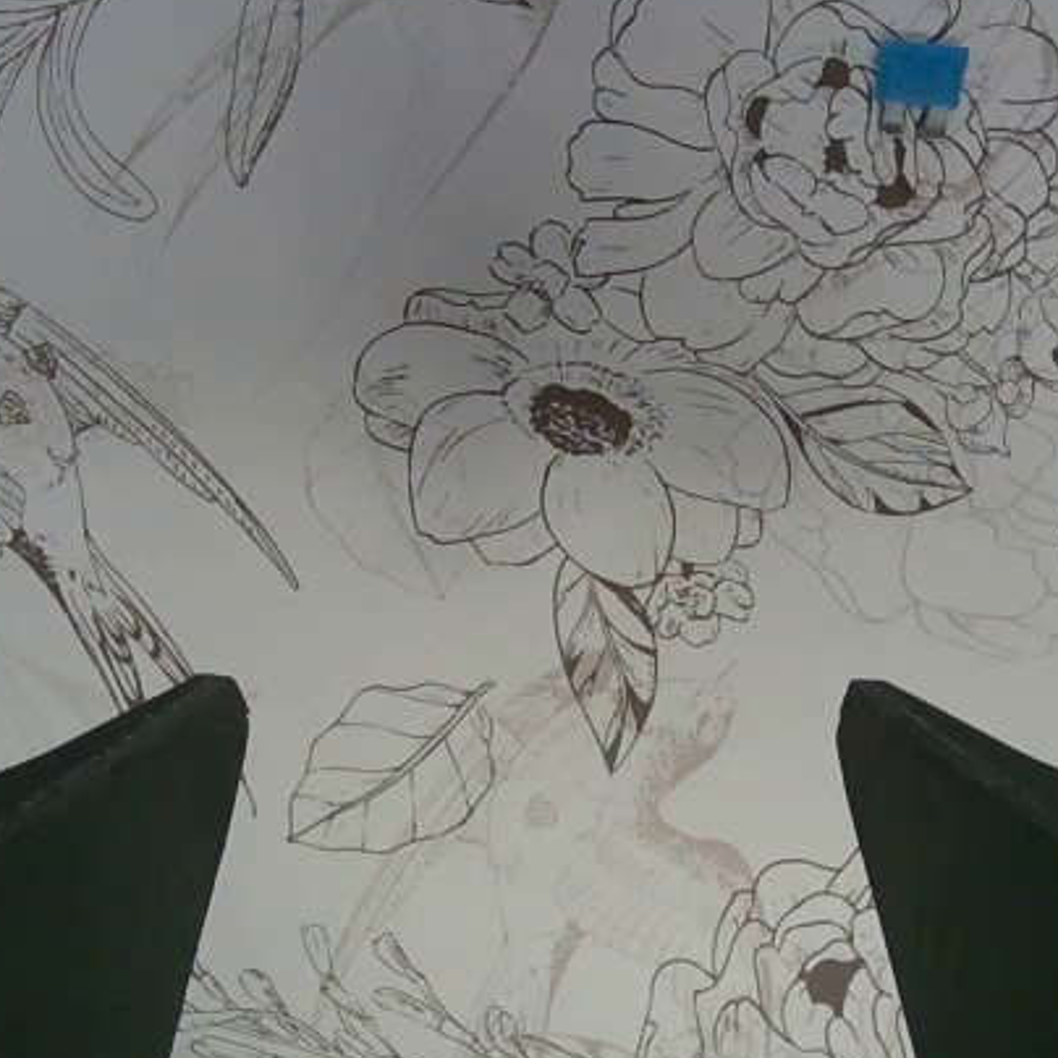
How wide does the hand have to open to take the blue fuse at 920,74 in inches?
0.7 inches

